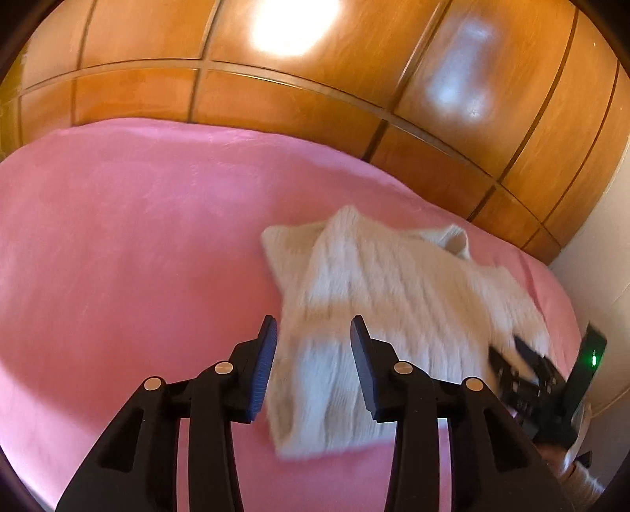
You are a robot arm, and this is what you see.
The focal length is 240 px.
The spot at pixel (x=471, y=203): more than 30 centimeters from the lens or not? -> Yes
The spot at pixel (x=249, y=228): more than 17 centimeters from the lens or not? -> Yes
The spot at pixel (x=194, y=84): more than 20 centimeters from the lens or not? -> Yes
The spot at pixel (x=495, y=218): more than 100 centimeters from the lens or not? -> No
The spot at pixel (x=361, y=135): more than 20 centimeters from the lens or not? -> Yes
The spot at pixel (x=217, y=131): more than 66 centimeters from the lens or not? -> No
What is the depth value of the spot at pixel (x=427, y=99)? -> 38.1 centimeters
